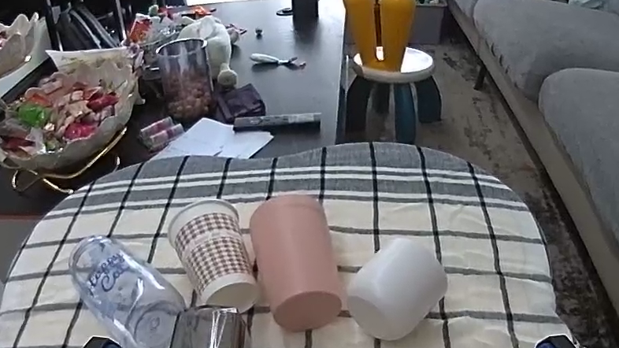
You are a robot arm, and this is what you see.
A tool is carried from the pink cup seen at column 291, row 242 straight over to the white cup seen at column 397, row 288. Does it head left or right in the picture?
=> right
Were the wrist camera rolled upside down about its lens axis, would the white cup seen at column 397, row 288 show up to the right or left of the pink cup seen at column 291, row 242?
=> left
